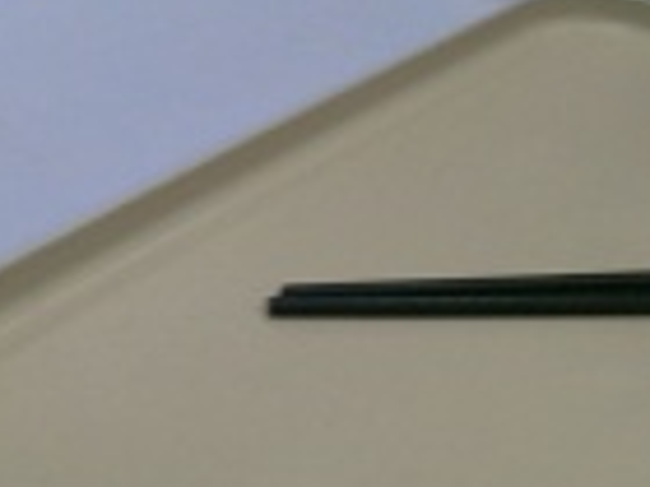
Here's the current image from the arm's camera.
Q: Out of the point at x=285, y=396 and the point at x=424, y=206, which is closer in? Tell me briefly.
A: the point at x=285, y=396
Q: Between the point at x=461, y=401 and the point at x=350, y=187, which is at greater depth? Answer in a sentence.
A: My answer is the point at x=350, y=187.
Q: Kindly provide the distance between the point at x=34, y=211 and the point at x=424, y=206. Tell me briefly.
A: About 113 mm apart.
